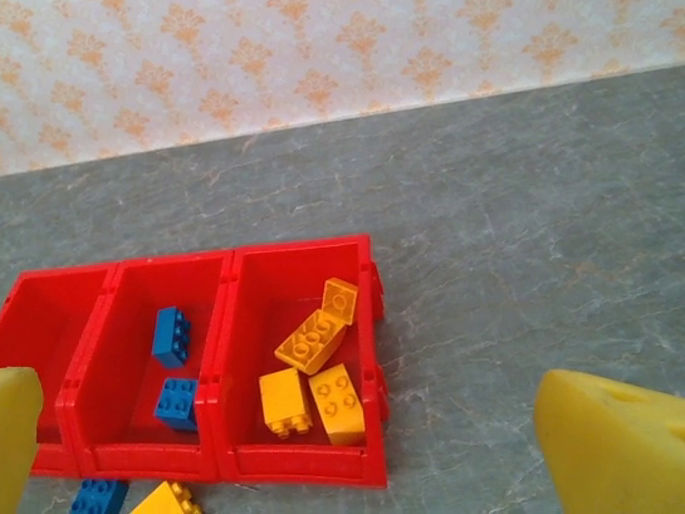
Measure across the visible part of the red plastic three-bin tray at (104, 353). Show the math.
True size: about 18.4 cm
Opposite edges: (171, 256), (183, 479)
Apparent size = sqrt((183 - 171)^2 + (479 - 256)^2) = 223 px
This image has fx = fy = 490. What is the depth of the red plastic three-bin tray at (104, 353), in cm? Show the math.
Distance = focal length * true size / apparent size = 490 * 18.4 / 223 = 40.4 cm
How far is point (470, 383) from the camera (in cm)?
38.3
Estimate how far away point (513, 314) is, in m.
0.410
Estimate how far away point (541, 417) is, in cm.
9.3
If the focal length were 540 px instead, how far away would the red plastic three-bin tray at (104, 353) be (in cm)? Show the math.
Distance = focal length * true size / apparent size = 540 * 18.4 / 223 = 44.6 cm
